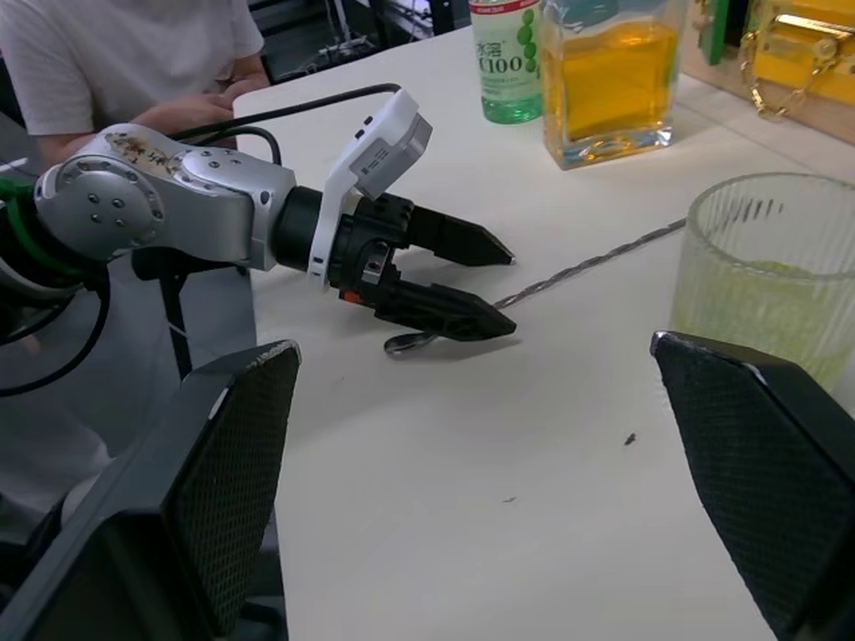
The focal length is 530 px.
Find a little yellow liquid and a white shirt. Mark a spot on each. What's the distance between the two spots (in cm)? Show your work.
Little yellow liquid: at (609, 79), depth ≈ 37.1 cm
White shirt: at (90, 63), depth ≈ 86.9 cm
Difference in the image plane ≈ 73.8 cm
Depth difference = 86.9 - 37.1 = 49.8 cm
Total distance = √(difference in the image plane² + depth difference²) = √(73.8² + 49.8²) = 89.0 cm
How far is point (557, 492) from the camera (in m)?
0.23
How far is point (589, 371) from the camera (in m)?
0.27
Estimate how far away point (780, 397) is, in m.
0.07
